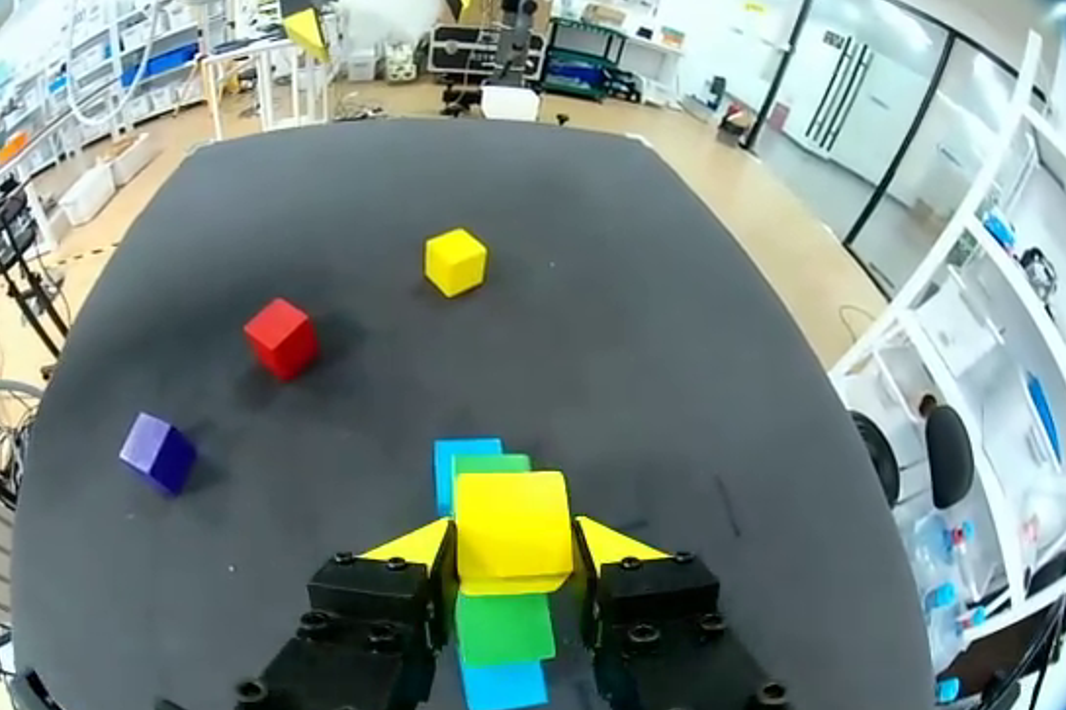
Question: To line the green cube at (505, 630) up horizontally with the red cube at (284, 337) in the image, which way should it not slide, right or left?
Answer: right

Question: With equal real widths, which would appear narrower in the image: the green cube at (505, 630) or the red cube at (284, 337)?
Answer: the red cube

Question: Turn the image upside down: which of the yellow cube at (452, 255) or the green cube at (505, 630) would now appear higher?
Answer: the green cube

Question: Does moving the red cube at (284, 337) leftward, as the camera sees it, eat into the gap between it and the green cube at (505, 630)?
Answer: no

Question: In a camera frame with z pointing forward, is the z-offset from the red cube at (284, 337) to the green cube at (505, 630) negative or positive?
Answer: negative

